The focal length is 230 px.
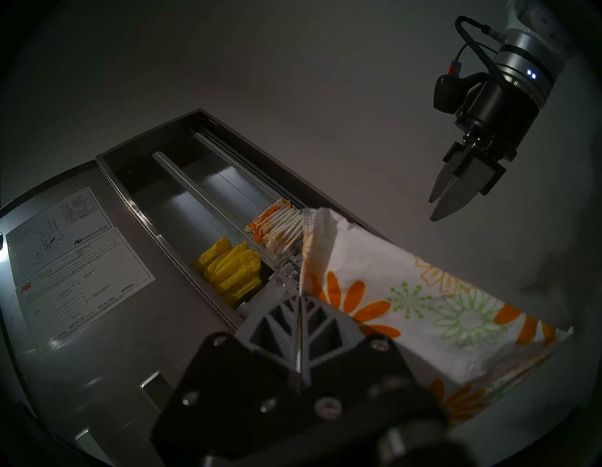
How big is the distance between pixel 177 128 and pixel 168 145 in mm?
47

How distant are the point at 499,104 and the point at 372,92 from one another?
431 mm

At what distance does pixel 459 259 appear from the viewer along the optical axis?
0.496m

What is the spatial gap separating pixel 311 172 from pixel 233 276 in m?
0.342

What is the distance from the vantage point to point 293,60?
2.004 feet

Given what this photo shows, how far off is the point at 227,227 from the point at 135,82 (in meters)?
0.767

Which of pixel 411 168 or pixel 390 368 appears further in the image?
pixel 411 168

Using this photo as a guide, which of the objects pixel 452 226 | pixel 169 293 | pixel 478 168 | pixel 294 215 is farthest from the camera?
pixel 452 226

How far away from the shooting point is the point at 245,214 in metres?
0.538

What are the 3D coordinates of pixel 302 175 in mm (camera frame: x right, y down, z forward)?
(6, -145, 566)

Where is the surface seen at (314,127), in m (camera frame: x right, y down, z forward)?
(0.046, -0.332, 0.694)

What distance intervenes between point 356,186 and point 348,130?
0.192 meters

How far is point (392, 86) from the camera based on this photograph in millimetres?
512

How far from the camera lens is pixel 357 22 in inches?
18.34

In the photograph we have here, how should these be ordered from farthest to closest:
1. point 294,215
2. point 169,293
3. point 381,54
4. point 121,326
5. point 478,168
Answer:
point 381,54 > point 294,215 > point 169,293 > point 121,326 > point 478,168

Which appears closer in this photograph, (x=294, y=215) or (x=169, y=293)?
(x=169, y=293)

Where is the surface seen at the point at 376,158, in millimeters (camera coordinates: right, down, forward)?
(218, -216, 642)

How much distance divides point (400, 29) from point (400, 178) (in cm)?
36.7

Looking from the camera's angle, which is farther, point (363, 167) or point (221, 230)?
point (363, 167)

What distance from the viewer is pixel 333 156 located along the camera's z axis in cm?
62.6

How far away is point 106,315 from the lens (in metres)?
0.273

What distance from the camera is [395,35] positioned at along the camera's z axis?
441 mm

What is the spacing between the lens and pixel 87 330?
25.0 centimetres
